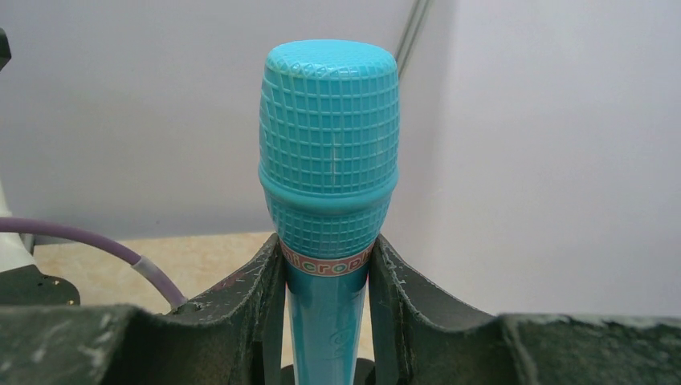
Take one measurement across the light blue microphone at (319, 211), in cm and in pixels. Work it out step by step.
Physical size ≈ 3.7 cm
Opposite edges: (269, 211), (386, 213)
Size in pixels = √((386 - 269)² + (213 - 211)²) = 117 px
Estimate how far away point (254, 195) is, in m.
0.885
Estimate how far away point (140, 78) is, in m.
0.619
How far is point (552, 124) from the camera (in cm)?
63.0
